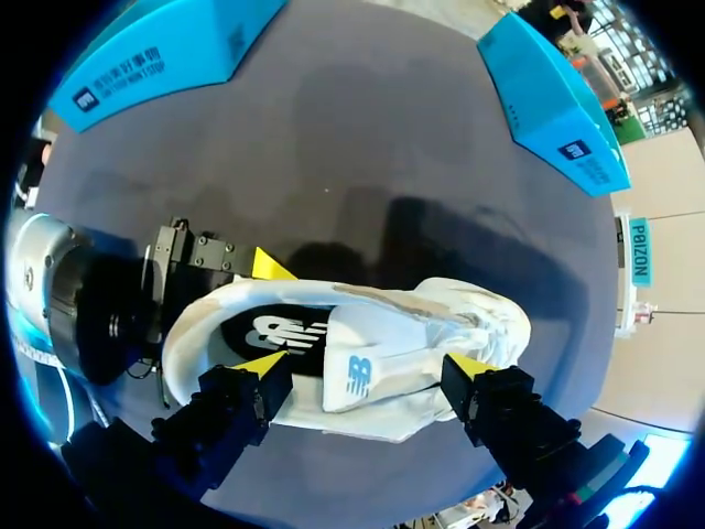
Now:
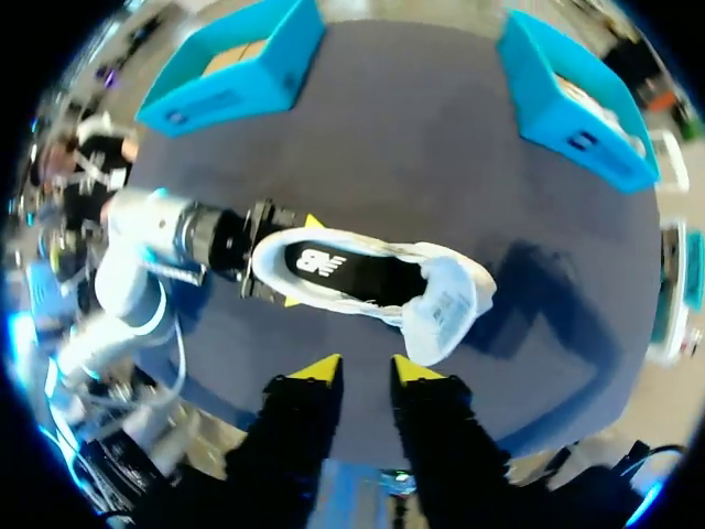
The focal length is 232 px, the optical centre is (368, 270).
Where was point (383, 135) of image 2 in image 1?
[365, 123]
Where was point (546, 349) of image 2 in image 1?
[545, 368]
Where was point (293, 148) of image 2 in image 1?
[228, 135]
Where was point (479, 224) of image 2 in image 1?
[488, 247]
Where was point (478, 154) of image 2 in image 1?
[479, 160]
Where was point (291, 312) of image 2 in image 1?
hidden
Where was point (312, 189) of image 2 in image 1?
[256, 199]
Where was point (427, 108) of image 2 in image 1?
[418, 97]
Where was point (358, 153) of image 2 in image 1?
[330, 146]
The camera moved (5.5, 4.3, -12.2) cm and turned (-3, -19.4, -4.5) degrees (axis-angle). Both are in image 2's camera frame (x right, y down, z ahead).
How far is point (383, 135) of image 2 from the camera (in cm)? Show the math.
Same point in image 1: (365, 123)
Lens distortion: too large to triangulate
Depth ≈ 31.3 cm
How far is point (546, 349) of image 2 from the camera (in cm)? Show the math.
Same point in image 1: (545, 368)
Lens distortion: too large to triangulate
Depth ≈ 30.0 cm
